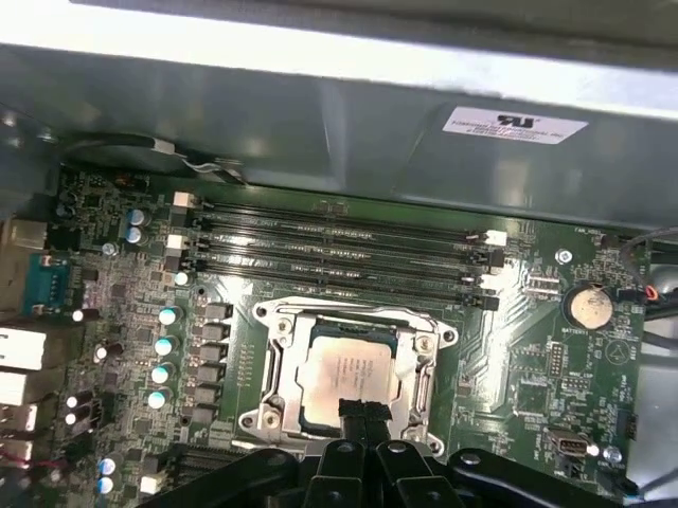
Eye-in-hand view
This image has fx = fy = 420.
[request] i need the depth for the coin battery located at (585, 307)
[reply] 20.4 centimeters
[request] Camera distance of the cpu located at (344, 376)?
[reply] 20.4 centimeters
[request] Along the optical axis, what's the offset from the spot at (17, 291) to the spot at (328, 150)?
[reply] -5.3 centimeters
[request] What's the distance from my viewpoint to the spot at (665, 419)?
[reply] 22.2 centimeters
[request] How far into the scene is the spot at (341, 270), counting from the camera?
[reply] 21.2 centimeters
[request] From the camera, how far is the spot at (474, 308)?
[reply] 21.2 centimeters
